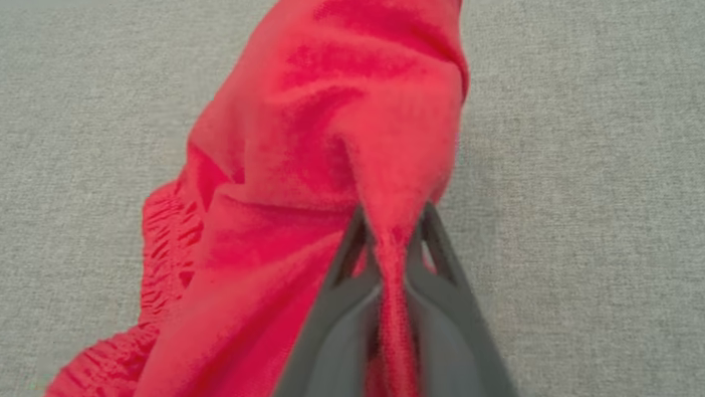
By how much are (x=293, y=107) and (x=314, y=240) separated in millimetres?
31

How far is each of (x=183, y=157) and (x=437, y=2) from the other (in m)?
0.161

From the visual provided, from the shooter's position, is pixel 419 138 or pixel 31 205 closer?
pixel 419 138

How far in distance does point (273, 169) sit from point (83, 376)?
9.0 centimetres

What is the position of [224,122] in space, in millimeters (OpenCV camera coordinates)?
(-33, -20, 126)

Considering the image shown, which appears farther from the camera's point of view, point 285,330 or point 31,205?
point 31,205

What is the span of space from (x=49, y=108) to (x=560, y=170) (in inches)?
10.19

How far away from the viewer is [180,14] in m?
0.283

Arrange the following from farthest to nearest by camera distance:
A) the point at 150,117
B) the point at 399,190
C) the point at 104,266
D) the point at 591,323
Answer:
the point at 150,117 → the point at 104,266 → the point at 591,323 → the point at 399,190

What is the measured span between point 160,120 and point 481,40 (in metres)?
0.163

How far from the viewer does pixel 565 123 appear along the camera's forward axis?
8.16 inches

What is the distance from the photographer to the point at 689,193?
0.187 meters

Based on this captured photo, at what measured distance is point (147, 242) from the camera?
0.626 feet

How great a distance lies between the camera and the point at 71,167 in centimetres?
24.3

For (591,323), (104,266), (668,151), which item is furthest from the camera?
(104,266)

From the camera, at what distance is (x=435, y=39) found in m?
0.109

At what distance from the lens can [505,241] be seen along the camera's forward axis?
0.628 ft

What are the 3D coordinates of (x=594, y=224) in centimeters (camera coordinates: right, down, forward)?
(9.4, 1.0, 18.9)

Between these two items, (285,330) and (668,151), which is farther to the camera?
(668,151)

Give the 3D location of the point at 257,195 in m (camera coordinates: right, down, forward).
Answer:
(-0.021, -0.001, 0.111)

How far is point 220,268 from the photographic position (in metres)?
0.123

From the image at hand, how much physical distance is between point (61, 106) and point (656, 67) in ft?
0.973

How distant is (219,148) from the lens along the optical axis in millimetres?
135
